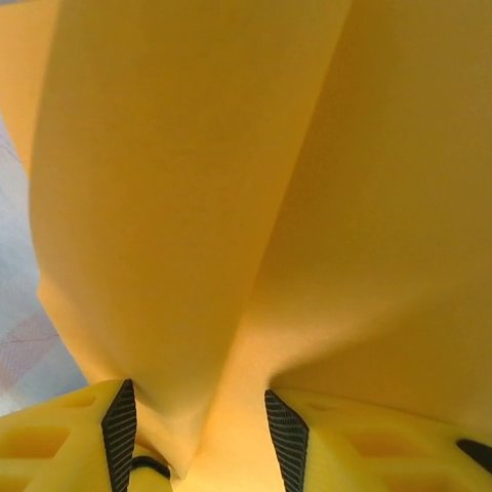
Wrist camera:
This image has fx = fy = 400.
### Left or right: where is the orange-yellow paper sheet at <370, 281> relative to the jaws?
It's right for the orange-yellow paper sheet at <370, 281>.

